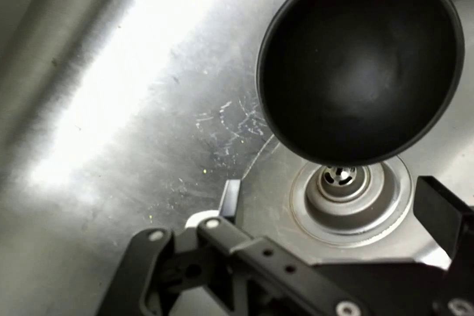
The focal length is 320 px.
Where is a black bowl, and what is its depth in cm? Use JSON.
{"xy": [362, 74], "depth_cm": 23.3}
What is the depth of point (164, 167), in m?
0.278
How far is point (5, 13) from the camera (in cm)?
18.7
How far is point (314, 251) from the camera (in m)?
0.331
